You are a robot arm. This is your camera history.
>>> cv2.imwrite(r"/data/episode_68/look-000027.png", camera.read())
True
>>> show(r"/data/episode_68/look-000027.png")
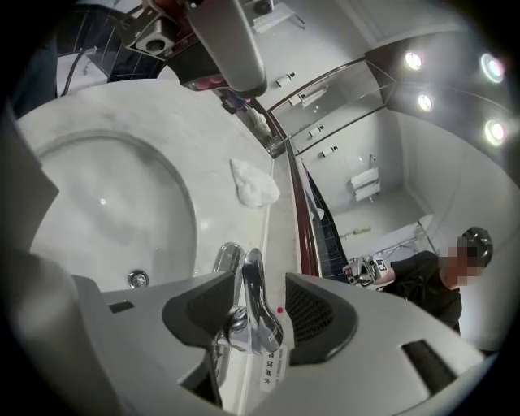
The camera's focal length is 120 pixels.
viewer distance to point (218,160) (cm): 31.3
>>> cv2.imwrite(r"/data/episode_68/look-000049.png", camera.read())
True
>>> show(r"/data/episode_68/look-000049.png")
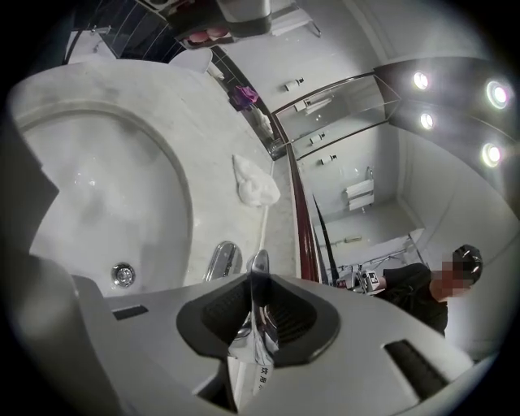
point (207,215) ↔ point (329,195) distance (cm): 155.9
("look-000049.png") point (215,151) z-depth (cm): 28.1
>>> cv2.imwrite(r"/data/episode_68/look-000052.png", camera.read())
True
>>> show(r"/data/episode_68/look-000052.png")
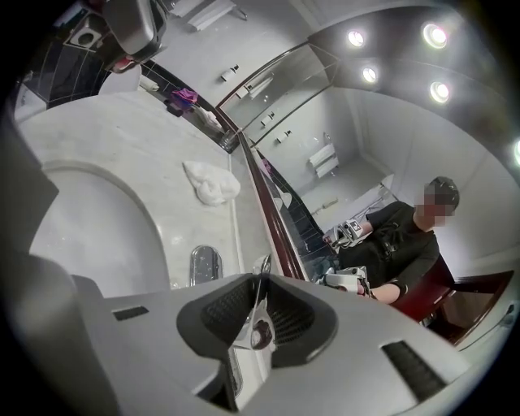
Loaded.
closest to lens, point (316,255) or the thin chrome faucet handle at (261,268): thin chrome faucet handle at (261,268)
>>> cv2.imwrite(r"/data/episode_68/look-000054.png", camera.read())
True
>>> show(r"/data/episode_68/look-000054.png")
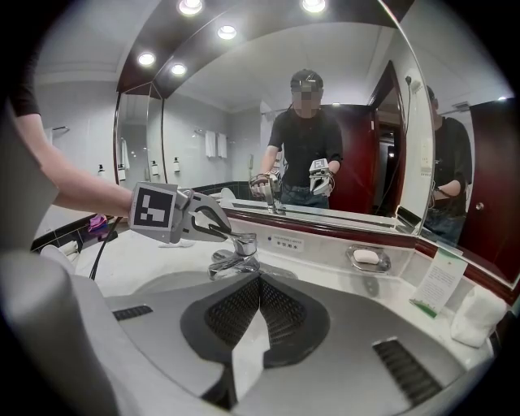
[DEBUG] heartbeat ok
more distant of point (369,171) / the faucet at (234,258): point (369,171)
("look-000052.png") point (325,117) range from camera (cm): 107.1
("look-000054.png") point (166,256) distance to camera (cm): 35.7
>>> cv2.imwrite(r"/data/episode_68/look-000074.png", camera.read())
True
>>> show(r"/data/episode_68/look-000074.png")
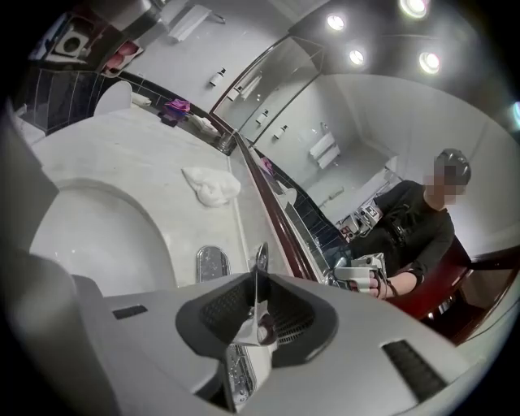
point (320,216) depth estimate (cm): 163.0
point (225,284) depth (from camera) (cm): 7.8
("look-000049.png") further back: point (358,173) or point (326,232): point (326,232)
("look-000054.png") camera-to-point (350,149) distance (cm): 112.9
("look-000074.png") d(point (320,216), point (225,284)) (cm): 177.9
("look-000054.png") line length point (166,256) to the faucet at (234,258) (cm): 29.6
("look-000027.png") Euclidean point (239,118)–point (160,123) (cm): 51.0
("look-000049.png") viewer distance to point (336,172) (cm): 120.8
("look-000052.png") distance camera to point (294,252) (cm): 21.2
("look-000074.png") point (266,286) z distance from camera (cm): 9.5
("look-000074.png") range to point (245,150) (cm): 53.8
